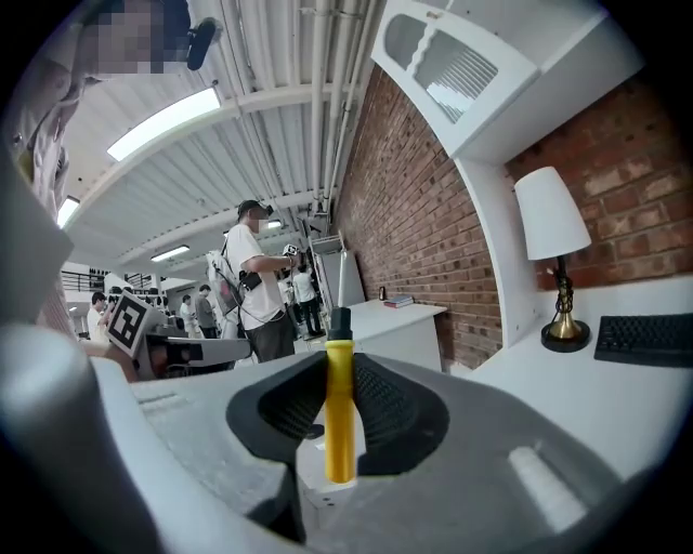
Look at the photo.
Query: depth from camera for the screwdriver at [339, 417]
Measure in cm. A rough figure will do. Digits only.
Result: 9
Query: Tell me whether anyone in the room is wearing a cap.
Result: Yes, a person in a white T-shirt is wearing a dark cap.
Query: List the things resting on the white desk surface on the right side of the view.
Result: A lamp and a black keyboard
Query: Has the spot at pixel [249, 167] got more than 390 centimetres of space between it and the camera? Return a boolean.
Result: false
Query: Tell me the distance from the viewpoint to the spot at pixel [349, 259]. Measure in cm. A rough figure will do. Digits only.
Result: 238
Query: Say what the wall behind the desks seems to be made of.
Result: Reddish-brown brick
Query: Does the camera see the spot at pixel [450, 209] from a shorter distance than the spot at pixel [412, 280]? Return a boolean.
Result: true
